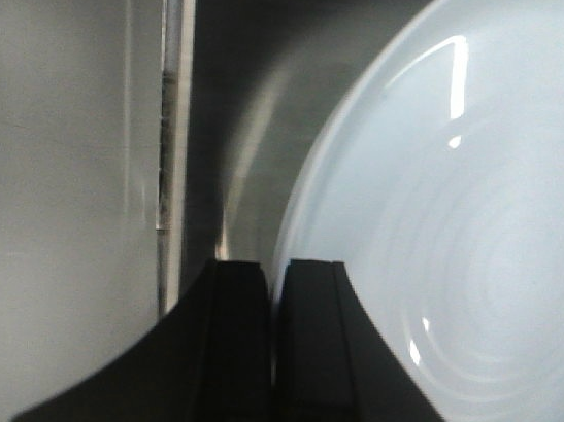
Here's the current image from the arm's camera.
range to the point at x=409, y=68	5 in
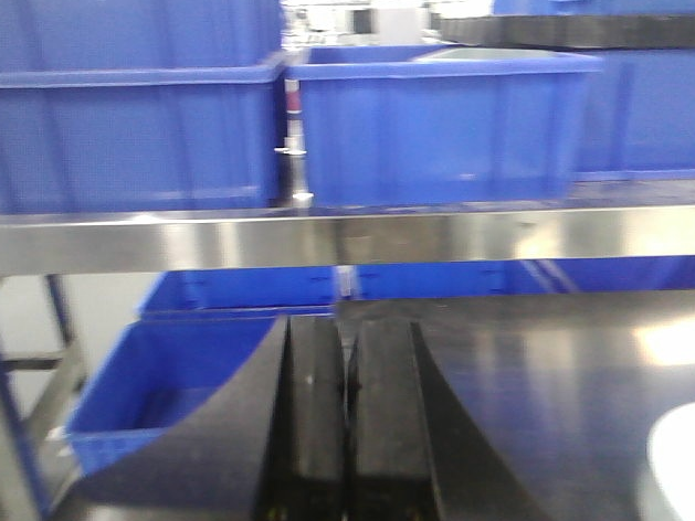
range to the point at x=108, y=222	23 in
